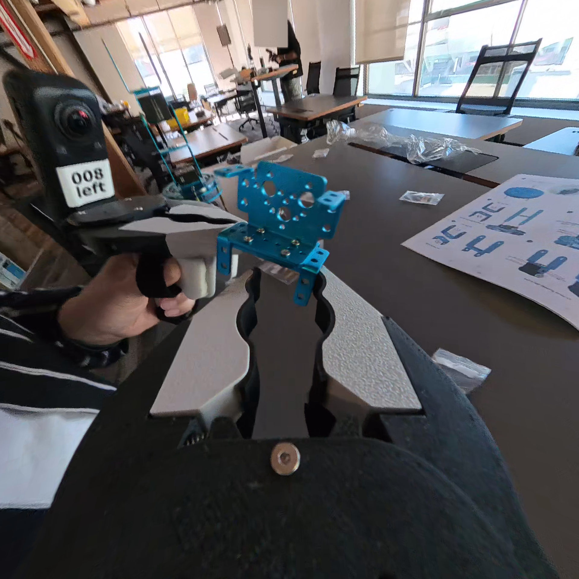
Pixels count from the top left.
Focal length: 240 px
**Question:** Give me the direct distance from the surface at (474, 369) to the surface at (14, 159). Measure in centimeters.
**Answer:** Approximately 741 centimeters.

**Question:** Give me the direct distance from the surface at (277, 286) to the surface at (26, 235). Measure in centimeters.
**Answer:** Approximately 457 centimeters.

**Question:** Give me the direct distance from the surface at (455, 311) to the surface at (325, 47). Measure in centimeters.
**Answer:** Approximately 631 centimeters.

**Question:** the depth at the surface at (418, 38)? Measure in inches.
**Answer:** The depth is 132 inches.

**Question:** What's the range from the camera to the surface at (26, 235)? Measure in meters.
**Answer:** It's about 3.23 meters away.

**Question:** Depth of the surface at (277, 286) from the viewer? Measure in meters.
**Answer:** The camera is 0.35 meters from the surface at (277, 286).

